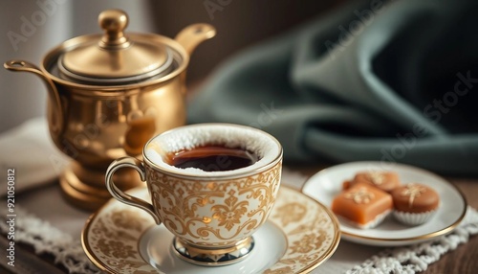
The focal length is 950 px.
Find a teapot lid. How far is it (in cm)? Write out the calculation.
Position in the image: (115, 56)
Endpoints: (58, 58), (171, 53)
Size in pixels = sqrt((171 - 58)^2 + (58 - 53)^2) = 113 px
Physical size: about 8.7 cm
Depth = focal length * physical size / size in pixels = 950 * 8.7 / 113 = 73.1 cm
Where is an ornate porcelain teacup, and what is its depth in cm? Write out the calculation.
Position in the image: (207, 187)
Endpoints: (106, 181), (276, 193)
Size in pixels = sqrt((276 - 106)^2 + (193 - 181)^2) = 170 px
Physical size: about 11.4 cm
Depth = focal length * physical size / size in pixels = 950 * 11.4 / 170 = 63.7 cm
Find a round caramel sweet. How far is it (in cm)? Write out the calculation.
Position in the image: (415, 198)
Endpoints: (392, 197), (439, 199)
Size in pixels = sqrt((439 - 392)^2 + (199 - 197)^2) = 47 px
Physical size: about 3.5 cm
Depth = focal length * physical size / size in pixels = 950 * 3.5 / 47 = 70.7 cm
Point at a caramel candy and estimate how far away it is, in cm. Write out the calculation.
Position in the image: (362, 205)
Endpoints: (332, 204), (392, 206)
Size in pixels = sqrt((392 - 332)^2 + (206 - 204)^2) = 60 px
Physical size: about 4.5 cm
Depth = focal length * physical size / size in pixels = 950 * 4.5 / 60 = 71.2 cm
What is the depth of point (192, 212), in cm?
62.4
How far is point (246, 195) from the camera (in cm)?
62.3
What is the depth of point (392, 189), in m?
0.740
